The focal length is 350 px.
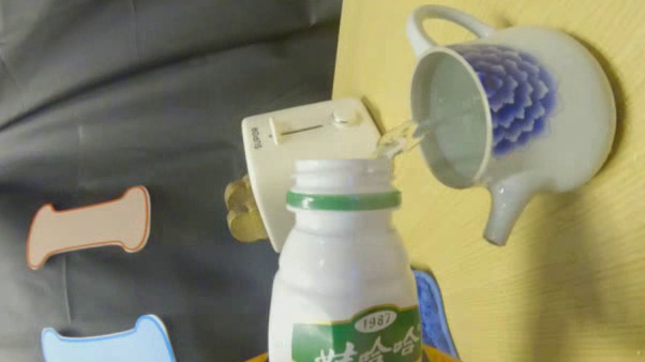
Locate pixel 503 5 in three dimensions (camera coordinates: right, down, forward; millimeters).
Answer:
(120, -140, 183)

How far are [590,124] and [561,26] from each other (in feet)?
0.257

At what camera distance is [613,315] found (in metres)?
0.133

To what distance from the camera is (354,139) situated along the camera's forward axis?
390mm

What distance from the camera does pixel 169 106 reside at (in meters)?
0.705

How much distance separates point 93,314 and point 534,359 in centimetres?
64.3

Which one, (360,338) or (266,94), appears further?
(266,94)

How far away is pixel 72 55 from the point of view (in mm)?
575

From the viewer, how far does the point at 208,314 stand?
1.616ft

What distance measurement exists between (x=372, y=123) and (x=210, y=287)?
383 mm

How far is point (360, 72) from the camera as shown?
1.612ft

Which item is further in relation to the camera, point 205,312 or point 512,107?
point 205,312

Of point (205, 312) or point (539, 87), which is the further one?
point (205, 312)

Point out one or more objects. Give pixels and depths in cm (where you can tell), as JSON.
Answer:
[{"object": "water bottle", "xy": [344, 332]}, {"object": "lidless teapot", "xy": [505, 110], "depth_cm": 11.8}]

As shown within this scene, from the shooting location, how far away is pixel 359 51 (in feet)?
1.582

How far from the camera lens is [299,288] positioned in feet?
0.328

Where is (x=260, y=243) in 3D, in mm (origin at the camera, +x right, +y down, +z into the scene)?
(-106, 119, 573)

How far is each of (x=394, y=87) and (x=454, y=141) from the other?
243 mm
